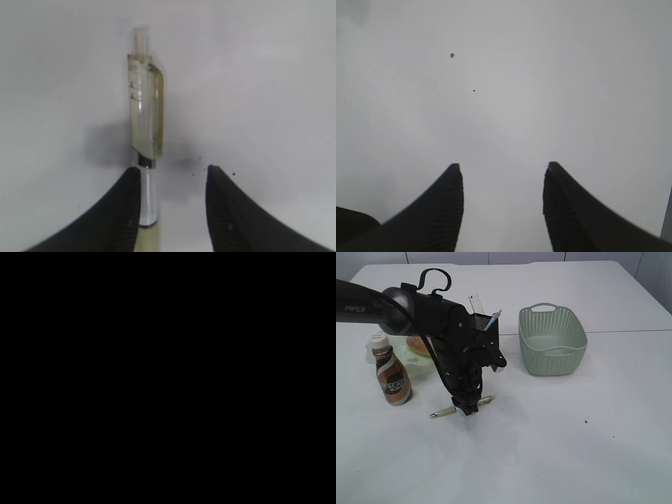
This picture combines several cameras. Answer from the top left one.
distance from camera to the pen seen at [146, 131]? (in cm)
12 centimetres
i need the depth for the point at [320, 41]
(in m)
0.11 metres
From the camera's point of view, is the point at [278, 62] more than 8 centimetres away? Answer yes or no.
Yes
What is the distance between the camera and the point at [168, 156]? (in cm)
13 centimetres
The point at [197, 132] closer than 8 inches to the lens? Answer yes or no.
Yes
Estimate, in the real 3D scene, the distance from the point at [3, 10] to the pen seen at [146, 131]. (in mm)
83 millimetres
